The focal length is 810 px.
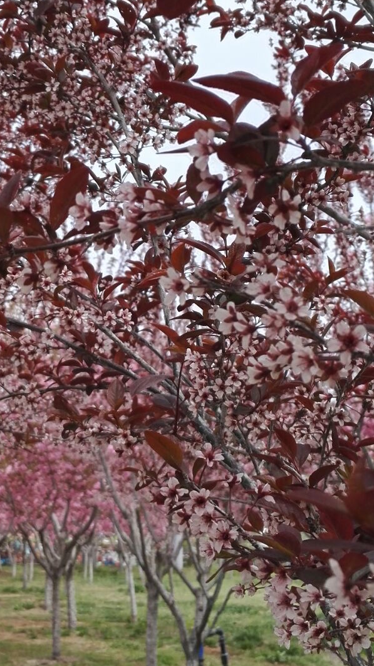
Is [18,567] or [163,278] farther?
[18,567]

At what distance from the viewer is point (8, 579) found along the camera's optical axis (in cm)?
2428

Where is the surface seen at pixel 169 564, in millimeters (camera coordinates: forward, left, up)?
(9302, 211, -2598)

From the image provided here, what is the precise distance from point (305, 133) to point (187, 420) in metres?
0.92

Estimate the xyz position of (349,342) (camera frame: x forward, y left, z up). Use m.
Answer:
(1.18, -0.23, -0.01)

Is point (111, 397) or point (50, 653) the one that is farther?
point (50, 653)

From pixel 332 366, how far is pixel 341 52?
46cm

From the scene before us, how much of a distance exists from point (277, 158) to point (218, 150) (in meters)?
0.08

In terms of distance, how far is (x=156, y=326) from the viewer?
5.64ft

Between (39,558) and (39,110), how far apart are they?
11.6 meters

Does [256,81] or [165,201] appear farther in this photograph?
[165,201]

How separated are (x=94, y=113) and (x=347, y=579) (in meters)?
1.62

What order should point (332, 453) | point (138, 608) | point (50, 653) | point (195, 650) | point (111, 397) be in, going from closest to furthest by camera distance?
point (332, 453) < point (111, 397) < point (195, 650) < point (50, 653) < point (138, 608)

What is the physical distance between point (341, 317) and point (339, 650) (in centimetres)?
70

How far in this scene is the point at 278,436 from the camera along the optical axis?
1.60 m

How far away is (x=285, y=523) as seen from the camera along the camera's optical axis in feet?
4.59

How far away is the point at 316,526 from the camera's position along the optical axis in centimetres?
141

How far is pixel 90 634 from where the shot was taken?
14.0 m

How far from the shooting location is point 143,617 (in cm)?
1627

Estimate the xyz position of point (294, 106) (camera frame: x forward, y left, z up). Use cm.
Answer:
(104, -14, 29)

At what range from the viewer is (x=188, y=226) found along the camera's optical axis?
1.76 m

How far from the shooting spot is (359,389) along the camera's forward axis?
2126 mm

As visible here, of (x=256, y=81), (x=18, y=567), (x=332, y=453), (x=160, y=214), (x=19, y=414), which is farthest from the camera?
(x=18, y=567)
